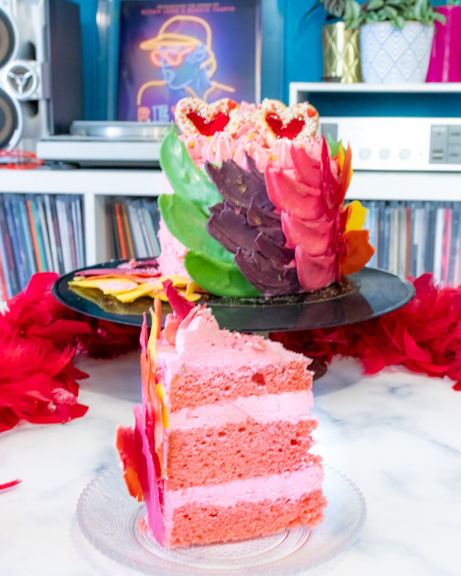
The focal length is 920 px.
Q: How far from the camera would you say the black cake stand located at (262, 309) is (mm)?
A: Around 730 mm.
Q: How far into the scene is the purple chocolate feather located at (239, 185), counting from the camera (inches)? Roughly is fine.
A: It's roughly 30 in from the lens.
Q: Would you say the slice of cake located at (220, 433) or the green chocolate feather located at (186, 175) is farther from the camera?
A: The green chocolate feather is the farther one.
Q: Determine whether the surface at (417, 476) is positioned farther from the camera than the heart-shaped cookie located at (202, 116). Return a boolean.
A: false
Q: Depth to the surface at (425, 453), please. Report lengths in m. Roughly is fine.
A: Roughly 0.66 m.
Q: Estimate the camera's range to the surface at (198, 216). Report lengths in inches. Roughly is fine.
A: Somewhere near 31 in.
